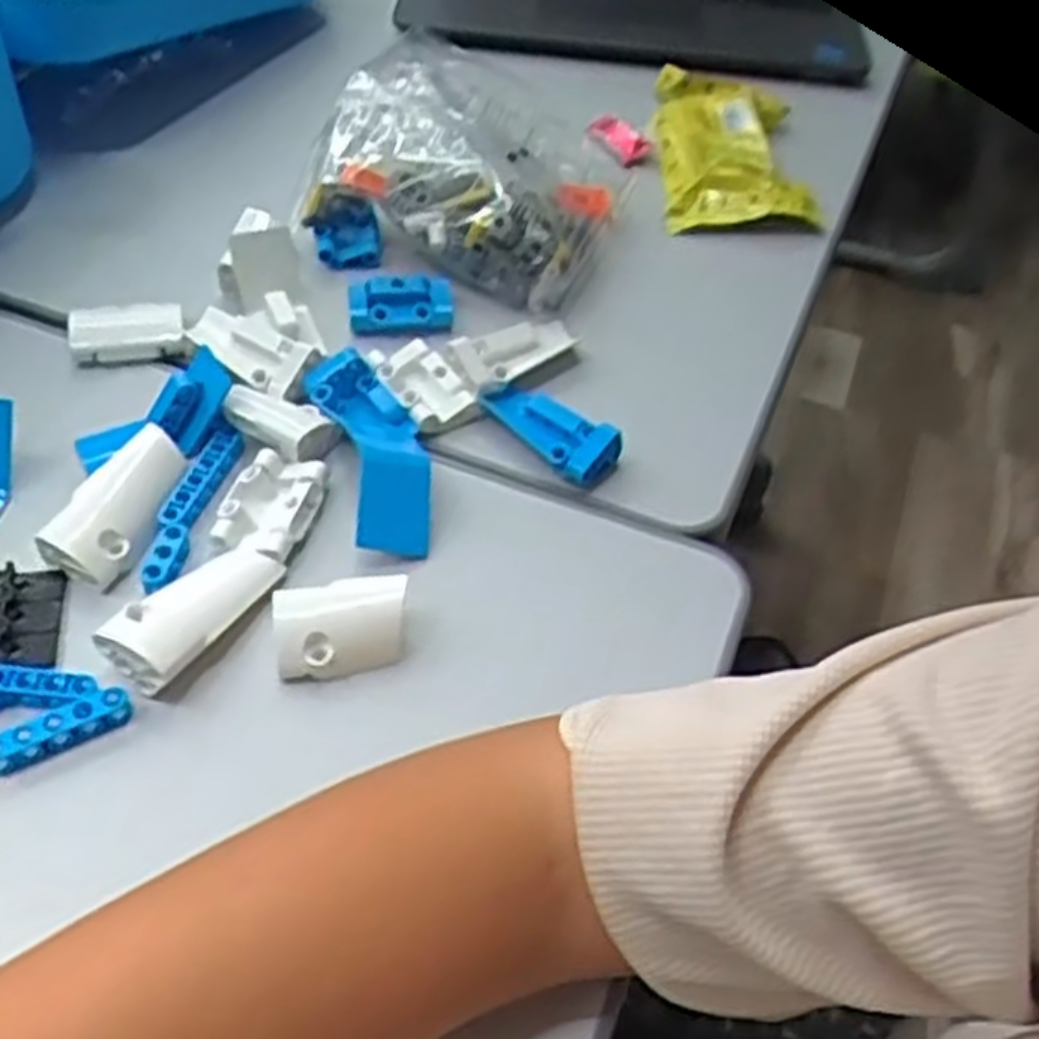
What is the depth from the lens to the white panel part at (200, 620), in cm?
40.9
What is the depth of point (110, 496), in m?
0.430
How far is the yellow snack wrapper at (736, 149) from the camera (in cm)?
67.0
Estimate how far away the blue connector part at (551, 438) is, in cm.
49.0
